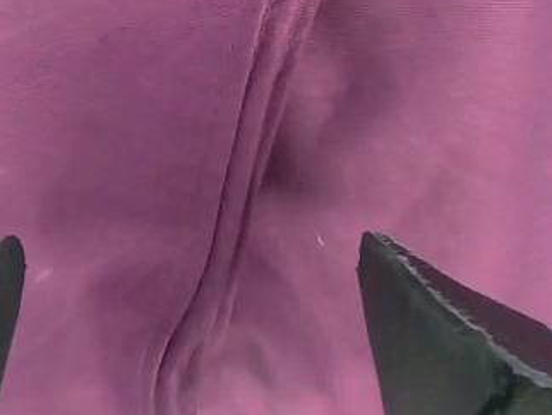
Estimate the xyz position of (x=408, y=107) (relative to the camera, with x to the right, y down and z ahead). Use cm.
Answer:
(3.3, -2.6, 17.0)

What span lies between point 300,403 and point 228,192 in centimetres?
6.8

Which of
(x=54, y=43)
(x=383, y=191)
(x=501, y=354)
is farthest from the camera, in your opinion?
(x=383, y=191)

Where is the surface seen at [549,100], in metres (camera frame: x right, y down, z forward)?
(0.070, -0.028, 0.173)

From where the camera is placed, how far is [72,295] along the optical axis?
7.06 inches

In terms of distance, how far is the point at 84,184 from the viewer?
17.1 centimetres

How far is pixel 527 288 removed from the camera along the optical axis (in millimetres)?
192

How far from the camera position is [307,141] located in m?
0.176

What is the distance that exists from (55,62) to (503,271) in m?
0.131

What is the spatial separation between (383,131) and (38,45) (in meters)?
0.089

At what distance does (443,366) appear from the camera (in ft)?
0.327

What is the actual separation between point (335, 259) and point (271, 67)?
5.6cm

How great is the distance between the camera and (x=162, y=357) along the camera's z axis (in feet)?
0.632

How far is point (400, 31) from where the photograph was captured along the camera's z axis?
16.2 centimetres

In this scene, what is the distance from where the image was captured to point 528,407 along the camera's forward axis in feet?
0.243

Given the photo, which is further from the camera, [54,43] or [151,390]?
[151,390]

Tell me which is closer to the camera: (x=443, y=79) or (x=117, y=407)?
(x=443, y=79)

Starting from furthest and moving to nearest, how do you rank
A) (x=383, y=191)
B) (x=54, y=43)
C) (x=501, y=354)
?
(x=383, y=191)
(x=54, y=43)
(x=501, y=354)

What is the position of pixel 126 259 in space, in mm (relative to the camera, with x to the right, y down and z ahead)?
(-41, 14, 181)

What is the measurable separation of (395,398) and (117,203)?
0.087 m

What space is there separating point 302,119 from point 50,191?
68 millimetres

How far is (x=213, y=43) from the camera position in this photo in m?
0.161

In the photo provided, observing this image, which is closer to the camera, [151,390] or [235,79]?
[235,79]
